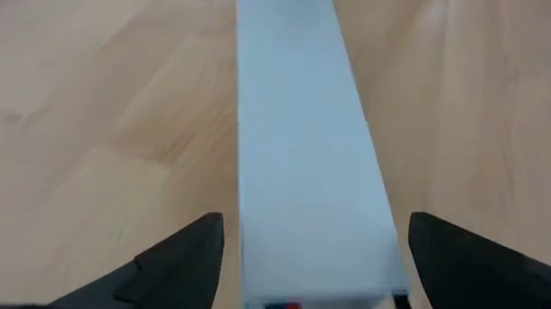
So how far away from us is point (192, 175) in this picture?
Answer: around 17.8 centimeters
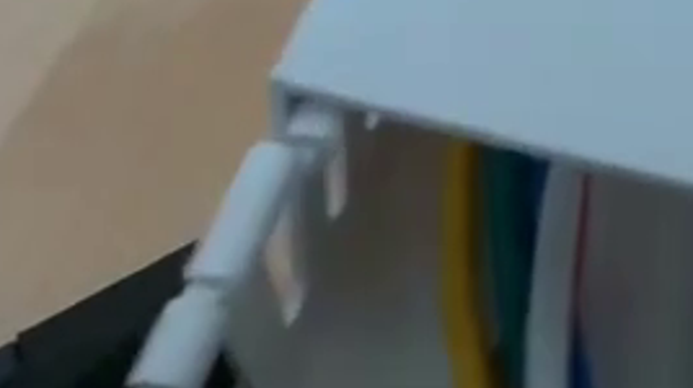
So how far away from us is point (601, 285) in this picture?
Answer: around 10.4 centimeters
